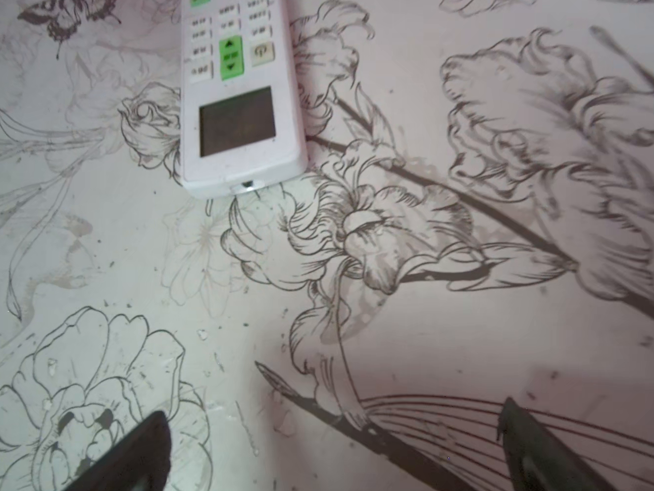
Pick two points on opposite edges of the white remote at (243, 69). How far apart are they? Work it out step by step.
True size ≈ 5.4 cm
Edges: (183, 78), (293, 63)
Size in the image = √((293 − 183)² + (78 − 63)²) = 111 px
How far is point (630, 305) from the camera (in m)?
0.112
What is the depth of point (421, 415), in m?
0.114
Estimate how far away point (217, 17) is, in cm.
17.1
